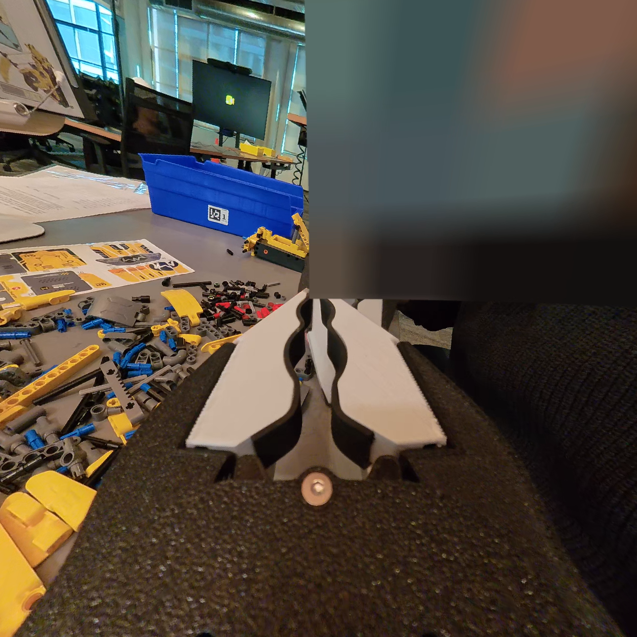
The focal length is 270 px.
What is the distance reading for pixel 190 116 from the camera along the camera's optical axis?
1.852m

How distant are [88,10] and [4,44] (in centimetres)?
825.0

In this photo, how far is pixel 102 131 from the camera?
1.753m

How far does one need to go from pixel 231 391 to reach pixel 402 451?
1.89 inches

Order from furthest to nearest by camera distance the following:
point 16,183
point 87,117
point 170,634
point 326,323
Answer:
point 16,183 → point 87,117 → point 326,323 → point 170,634

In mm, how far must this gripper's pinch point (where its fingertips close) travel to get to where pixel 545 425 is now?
179

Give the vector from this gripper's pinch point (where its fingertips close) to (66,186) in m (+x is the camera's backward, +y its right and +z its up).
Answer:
(-0.381, -0.503, 0.249)

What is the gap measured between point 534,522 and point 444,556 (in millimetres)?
22

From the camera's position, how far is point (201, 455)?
61 millimetres

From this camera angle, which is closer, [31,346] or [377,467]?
[377,467]

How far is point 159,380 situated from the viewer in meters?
0.204

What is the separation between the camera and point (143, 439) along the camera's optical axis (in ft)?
0.211

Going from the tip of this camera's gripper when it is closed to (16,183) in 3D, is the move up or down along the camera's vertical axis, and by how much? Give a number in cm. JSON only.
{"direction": "up", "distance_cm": 22.8}

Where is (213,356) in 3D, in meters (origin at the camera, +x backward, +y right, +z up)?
(-0.089, -0.035, -0.013)

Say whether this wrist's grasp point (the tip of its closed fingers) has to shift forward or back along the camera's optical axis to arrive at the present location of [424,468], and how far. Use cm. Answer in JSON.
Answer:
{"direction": "back", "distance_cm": 9.4}

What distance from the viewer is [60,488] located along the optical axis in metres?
0.131

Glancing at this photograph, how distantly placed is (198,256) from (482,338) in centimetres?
40.2

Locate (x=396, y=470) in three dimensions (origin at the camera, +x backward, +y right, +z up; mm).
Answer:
(-58, 17, -33)

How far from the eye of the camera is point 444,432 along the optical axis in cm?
6.7

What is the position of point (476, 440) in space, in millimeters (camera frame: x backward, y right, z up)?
(-65, 38, -30)

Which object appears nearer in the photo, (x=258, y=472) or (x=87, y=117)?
(x=258, y=472)

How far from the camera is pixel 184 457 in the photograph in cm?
6.1

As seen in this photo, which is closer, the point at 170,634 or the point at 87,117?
the point at 170,634

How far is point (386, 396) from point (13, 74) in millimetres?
485

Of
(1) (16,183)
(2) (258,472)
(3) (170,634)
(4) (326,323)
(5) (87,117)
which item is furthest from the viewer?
(1) (16,183)

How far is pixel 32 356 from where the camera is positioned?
19.5cm

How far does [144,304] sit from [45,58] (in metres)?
0.325
